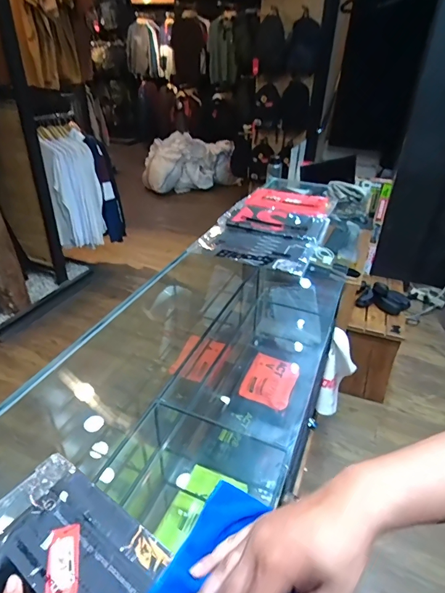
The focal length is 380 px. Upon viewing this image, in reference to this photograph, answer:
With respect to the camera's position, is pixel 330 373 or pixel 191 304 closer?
pixel 330 373

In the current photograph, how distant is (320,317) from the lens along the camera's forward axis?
5.928ft

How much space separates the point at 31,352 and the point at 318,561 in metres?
2.55

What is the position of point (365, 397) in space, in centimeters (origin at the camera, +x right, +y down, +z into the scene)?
(88.8, 62.4, 233.7)

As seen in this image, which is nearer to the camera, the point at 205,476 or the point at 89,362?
the point at 205,476

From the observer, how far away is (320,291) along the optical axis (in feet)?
5.88

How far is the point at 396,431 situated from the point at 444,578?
70.0cm

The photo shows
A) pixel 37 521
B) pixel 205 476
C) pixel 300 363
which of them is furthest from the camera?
pixel 300 363

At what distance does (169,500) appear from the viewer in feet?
3.96

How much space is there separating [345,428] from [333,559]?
191.7 cm

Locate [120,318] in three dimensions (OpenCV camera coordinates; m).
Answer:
(-0.720, 0.155, 2.663)

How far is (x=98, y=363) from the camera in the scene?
237.0cm

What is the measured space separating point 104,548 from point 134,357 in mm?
2186

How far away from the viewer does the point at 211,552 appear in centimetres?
37.6

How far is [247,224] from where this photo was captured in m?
1.11

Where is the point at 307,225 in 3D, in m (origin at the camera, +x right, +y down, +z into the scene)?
(0.263, -0.219, 1.169)

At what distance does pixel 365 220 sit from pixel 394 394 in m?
1.09

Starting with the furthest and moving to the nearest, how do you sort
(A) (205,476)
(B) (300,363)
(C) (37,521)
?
(B) (300,363)
(A) (205,476)
(C) (37,521)

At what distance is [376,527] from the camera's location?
339 mm

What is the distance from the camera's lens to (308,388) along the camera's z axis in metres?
1.75

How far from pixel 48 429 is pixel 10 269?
116.9cm

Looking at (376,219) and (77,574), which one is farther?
(376,219)

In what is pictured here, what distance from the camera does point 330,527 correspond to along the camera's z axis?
0.34m
